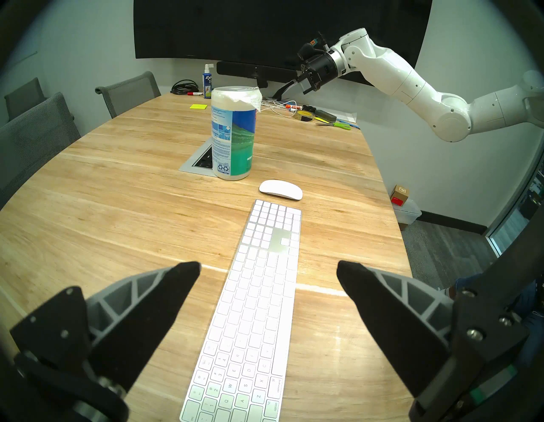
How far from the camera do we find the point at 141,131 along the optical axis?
733 mm

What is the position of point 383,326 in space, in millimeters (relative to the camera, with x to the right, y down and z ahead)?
(43, 45, 72)

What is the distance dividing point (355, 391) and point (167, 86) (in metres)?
1.766

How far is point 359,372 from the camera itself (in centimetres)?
25.4

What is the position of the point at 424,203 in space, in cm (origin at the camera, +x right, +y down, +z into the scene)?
(131.6, -5.1, 164.7)

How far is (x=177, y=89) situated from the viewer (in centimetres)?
122.0

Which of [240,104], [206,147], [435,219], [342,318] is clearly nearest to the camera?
[342,318]

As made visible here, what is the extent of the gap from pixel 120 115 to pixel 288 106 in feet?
2.849

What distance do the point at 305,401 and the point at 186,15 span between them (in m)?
1.582

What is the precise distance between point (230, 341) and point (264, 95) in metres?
1.402

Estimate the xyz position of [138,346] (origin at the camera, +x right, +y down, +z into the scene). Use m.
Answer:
(-0.045, 0.047, 0.061)

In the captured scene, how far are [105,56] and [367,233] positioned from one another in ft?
6.577

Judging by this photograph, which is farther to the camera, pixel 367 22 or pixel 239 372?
pixel 367 22

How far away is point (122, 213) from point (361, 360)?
20.54 inches

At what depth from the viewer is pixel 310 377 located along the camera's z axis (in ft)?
0.812

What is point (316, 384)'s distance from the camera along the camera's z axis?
240 mm

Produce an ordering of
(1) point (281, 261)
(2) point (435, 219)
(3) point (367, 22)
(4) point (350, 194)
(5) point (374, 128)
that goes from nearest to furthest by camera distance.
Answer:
(1) point (281, 261) → (4) point (350, 194) → (3) point (367, 22) → (5) point (374, 128) → (2) point (435, 219)

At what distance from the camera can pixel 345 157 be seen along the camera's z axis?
30.15 inches

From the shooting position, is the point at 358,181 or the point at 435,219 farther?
the point at 435,219

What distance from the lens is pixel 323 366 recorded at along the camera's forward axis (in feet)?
0.848

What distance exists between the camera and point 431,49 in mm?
932

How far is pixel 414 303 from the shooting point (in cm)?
6.4

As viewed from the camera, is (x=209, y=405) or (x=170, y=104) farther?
(x=170, y=104)
